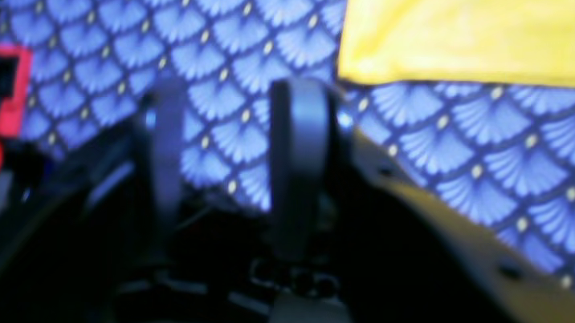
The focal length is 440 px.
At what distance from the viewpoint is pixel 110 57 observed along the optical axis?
248 mm

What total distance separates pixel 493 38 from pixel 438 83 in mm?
35

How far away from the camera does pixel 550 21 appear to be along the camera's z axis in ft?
0.747

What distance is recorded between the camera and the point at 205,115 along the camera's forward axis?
238 mm

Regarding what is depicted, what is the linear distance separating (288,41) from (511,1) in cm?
11.3

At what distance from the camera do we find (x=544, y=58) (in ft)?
0.740

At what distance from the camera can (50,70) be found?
25.2 cm

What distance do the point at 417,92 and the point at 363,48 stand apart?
0.117 feet

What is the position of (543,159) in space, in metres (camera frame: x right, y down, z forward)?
(0.118, -0.002, 0.221)

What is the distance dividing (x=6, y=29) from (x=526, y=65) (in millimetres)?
302

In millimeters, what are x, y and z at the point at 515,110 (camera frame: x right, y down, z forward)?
(109, -26, 225)

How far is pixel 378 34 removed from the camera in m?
0.234

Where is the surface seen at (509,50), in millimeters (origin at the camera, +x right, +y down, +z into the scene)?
(108, -55, 228)

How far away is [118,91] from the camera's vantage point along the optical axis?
24.5 cm

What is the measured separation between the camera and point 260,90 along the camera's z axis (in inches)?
9.29

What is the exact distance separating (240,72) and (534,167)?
151mm

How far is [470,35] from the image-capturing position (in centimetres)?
23.1

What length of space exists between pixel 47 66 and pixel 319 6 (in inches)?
6.66
